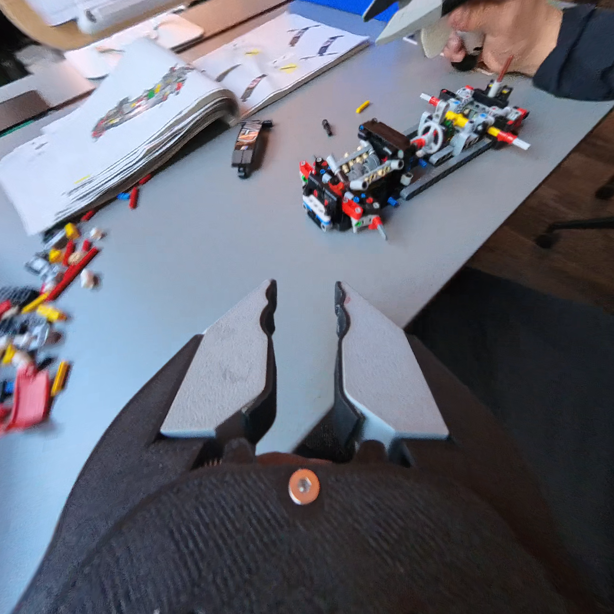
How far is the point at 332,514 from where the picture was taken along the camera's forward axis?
4.6 cm

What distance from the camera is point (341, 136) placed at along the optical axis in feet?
1.000

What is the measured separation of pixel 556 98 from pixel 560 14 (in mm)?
77

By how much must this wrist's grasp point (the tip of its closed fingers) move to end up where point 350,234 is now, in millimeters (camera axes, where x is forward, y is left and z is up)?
(86, -40, 52)

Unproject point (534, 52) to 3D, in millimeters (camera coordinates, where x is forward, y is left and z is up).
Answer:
(292, -258, 289)

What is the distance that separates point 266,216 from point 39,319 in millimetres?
217

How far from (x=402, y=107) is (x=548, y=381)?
1.125 feet

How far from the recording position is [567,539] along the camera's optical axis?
0.644 ft

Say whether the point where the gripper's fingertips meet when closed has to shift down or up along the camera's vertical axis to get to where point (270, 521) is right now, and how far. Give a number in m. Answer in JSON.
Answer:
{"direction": "down", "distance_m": 0.053}

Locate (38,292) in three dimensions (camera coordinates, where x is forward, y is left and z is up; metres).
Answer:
(0.236, 0.246, 0.014)

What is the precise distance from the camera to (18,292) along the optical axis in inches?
9.04

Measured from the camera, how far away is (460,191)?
250 mm

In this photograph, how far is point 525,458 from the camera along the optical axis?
0.725 feet

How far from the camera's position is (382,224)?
220 millimetres

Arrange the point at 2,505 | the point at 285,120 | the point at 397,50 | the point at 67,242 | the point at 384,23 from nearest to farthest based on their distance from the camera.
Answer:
the point at 2,505 < the point at 67,242 < the point at 285,120 < the point at 397,50 < the point at 384,23

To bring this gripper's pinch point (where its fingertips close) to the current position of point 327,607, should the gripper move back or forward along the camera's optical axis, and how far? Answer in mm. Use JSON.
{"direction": "back", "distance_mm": 115}

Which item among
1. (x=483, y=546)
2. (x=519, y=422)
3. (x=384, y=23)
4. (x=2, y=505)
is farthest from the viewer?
(x=384, y=23)

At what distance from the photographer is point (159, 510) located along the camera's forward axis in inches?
1.83

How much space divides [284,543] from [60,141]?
20.17 inches

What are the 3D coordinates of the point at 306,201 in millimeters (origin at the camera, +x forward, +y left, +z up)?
(236, 0, 97)

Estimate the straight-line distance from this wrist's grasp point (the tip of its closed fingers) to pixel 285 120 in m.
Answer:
0.287

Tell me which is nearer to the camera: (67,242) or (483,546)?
(483,546)

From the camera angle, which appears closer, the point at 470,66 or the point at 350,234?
the point at 350,234

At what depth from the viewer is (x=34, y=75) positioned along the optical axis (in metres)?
0.458

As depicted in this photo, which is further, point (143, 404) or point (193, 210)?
point (193, 210)

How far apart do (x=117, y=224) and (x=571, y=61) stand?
516 millimetres

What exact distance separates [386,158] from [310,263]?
0.121 metres
